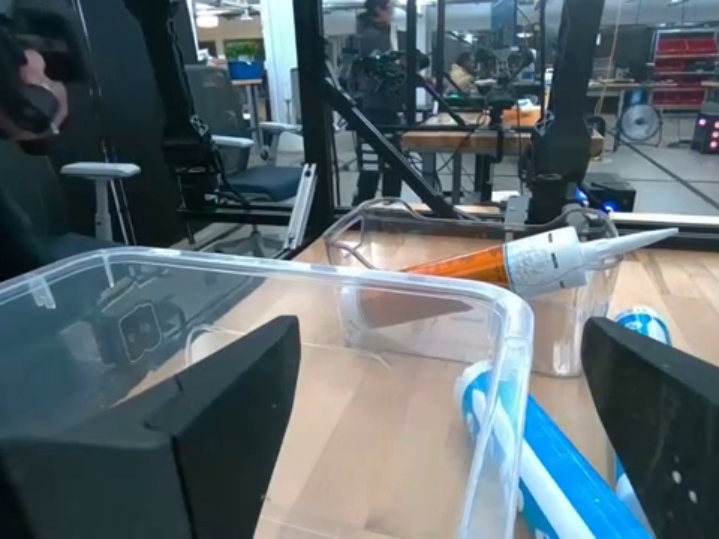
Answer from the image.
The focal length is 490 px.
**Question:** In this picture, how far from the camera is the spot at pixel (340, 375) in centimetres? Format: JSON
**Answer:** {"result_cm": 42.6}

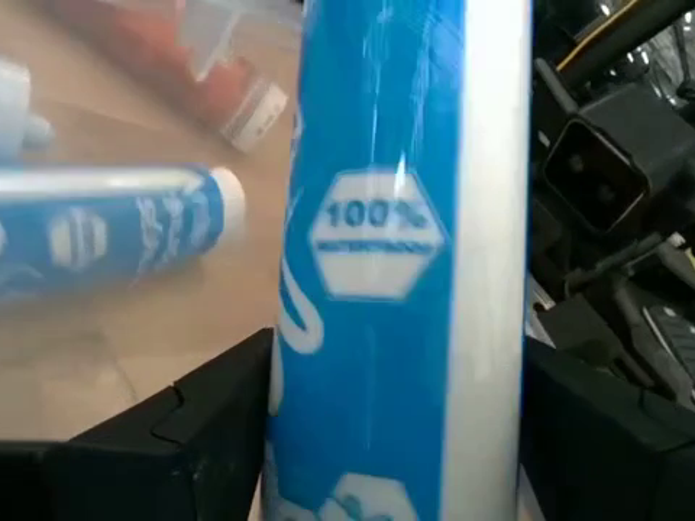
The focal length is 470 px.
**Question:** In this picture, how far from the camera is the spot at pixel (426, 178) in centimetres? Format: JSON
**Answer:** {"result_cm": 7.0}

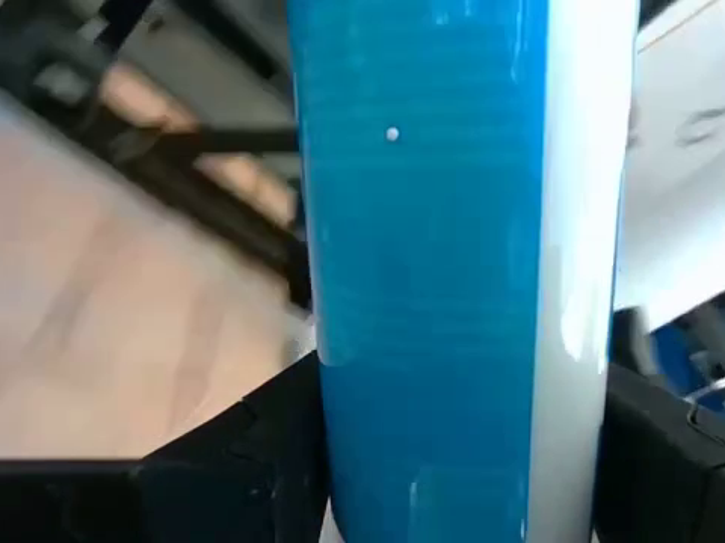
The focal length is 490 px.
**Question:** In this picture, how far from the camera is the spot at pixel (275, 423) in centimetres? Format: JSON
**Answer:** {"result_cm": 6.6}

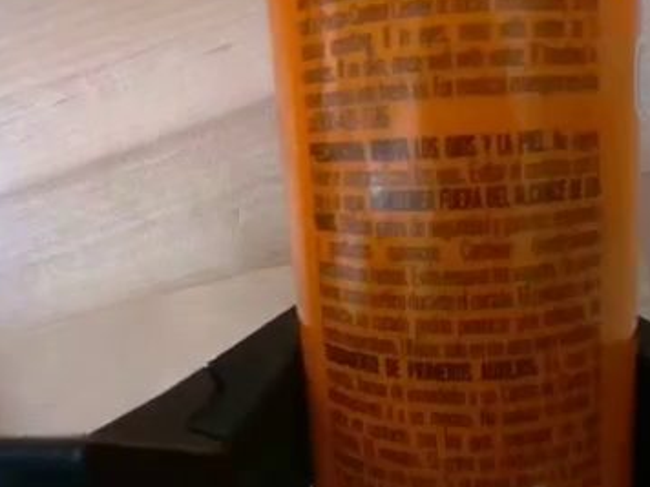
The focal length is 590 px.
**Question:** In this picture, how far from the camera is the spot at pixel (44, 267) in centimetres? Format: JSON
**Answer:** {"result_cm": 11.9}

